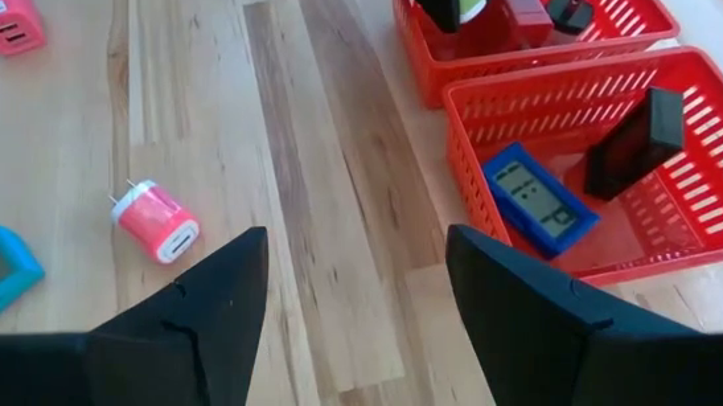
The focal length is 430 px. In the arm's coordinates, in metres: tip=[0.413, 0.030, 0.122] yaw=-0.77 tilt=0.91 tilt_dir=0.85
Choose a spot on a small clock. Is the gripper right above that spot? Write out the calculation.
Small clock: pixel (537, 200)
Spot straight below the gripper: (360, 333)
Gap right in the picture ≈ 0.101 m
Gap up in the picture ≈ 0.066 m
Picture right, in the arm's axes = (cos(yaw), sin(yaw)) = (cos(-0.77), sin(-0.77)) = (0.718, -0.696)
Picture up, in the arm's axes = (-sin(yaw), cos(yaw)) = (0.696, 0.718)
Move = gap right * picture right + gap up * picture up = 0.101 * (0.718, -0.696) + 0.066 * (0.696, 0.718) = (0.118, -0.023) m
New position = tip + move = (0.413, 0.030) + (0.118, -0.023) = (0.531, 0.007) m
Distance to move = sqrt(0.118^2 + (-0.023)^2) = 0.120 m
Lined up (within 0.02 m)? 0.120 >= 0.02, so no
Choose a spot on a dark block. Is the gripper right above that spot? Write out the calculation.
Dark block: pixel (635, 140)
Spot straight below the gripper: (360, 333)
Gap right in the picture ≈ 0.143 m
Gap up in the picture ≈ 0.083 m
Picture right, in the arm's axes = (cos(yaw), sin(yaw)) = (cos(-0.77), sin(-0.77)) = (0.718, -0.696)
Picture up, in the arm's axes = (-sin(yaw), cos(yaw)) = (0.696, 0.718)
Move = gap right * picture right + gap up * picture up = 0.143 * (0.718, -0.696) + 0.083 * (0.696, 0.718) = (0.160, -0.040) m
New position = tip + move = (0.413, 0.030) + (0.160, -0.040) = (0.573, -0.010) m
Distance to move = sqrt(0.160^2 + (-0.040)^2) = 0.165 m
Lined up (within 0.02 m)? 0.165 >= 0.02, so no
